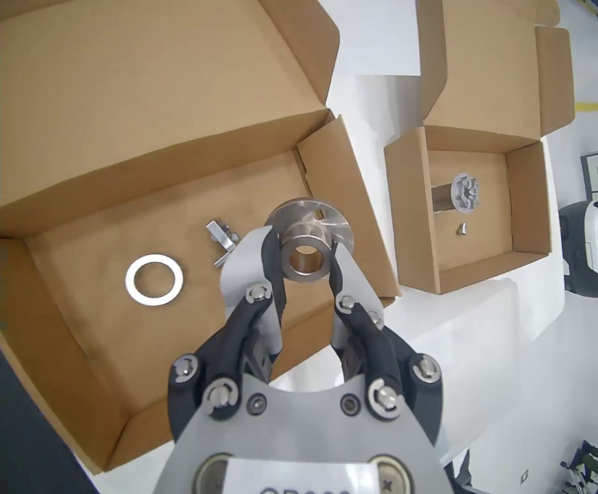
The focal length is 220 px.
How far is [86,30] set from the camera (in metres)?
0.18

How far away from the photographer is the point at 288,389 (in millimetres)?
288

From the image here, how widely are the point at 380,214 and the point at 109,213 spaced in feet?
1.10

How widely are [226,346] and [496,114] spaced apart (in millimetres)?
470

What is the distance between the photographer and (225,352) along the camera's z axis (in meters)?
0.07

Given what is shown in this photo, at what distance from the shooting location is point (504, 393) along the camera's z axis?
1.045ft

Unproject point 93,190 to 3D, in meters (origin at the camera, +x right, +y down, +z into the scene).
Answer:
(-0.177, -0.050, 0.184)

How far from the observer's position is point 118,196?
0.21 metres

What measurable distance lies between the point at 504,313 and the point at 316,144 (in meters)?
0.35

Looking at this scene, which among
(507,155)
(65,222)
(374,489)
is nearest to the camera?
(374,489)

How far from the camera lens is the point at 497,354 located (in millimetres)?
325

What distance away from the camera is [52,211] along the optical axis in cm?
17.9

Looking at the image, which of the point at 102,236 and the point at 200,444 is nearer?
the point at 200,444

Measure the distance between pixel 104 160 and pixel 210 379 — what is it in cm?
19.3

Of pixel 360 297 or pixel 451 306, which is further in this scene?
pixel 451 306

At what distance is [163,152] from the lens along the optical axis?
7.27 inches

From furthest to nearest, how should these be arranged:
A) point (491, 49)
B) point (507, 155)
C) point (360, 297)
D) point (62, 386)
point (507, 155)
point (491, 49)
point (62, 386)
point (360, 297)

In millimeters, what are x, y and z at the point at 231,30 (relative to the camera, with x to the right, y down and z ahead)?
(-68, -223, 216)

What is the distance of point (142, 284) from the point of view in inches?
9.10

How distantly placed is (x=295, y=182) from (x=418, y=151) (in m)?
0.16

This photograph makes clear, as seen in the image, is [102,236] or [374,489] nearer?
[374,489]

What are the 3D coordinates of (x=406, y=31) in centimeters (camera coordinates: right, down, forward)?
(20.6, -41.1, 39.3)

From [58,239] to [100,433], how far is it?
0.18 metres
